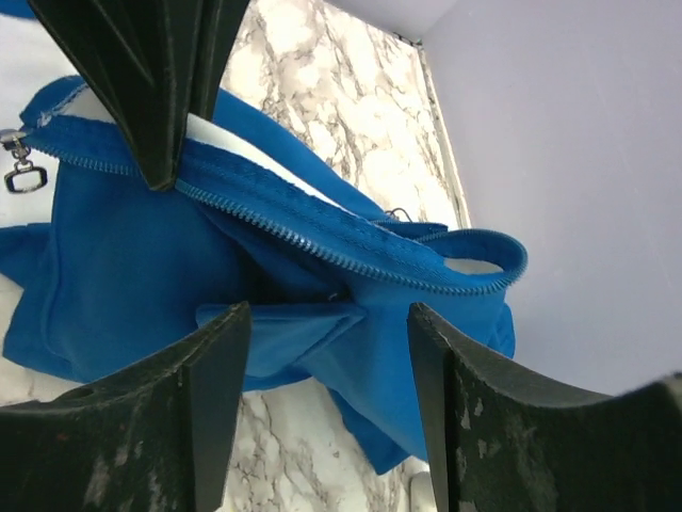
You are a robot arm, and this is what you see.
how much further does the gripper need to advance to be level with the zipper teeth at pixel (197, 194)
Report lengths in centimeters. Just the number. 3.0
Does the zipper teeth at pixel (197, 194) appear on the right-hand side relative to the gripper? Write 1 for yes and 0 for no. 0
